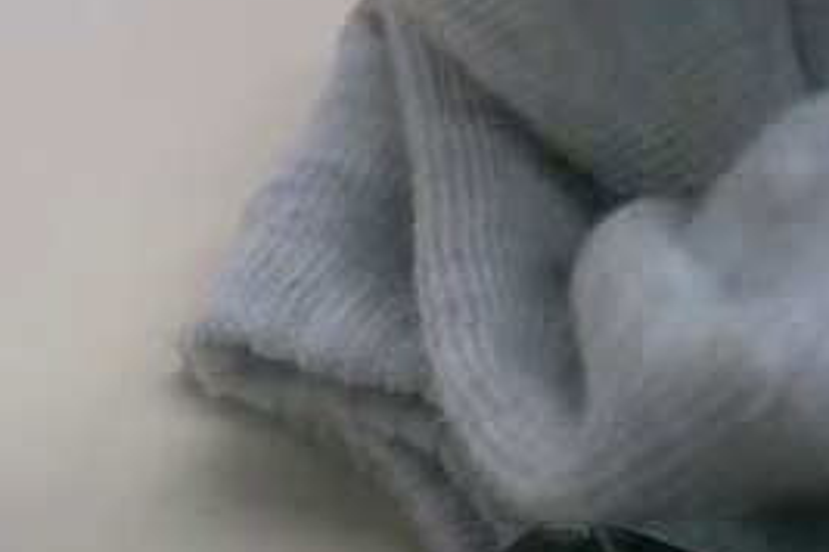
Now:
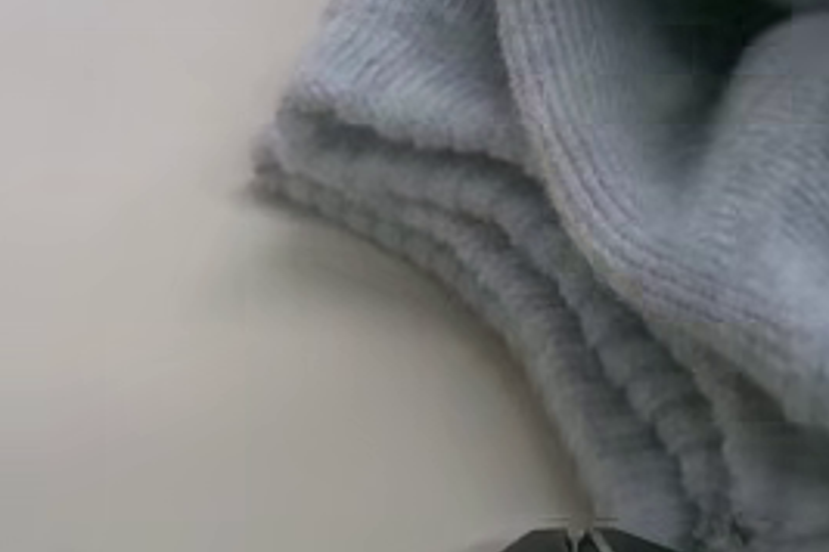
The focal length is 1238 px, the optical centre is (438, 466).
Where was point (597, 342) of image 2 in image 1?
out of view
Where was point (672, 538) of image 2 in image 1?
out of view
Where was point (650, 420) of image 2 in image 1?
out of view
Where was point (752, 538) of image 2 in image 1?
out of view
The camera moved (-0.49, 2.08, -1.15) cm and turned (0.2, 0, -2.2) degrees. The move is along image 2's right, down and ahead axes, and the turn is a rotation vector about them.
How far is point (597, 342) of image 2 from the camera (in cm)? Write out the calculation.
Match in image 1: out of view, so can't triangulate
Depth ≈ 10.3 cm
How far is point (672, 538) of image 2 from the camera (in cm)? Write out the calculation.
Match in image 1: out of view, so can't triangulate
Depth ≈ 9.6 cm
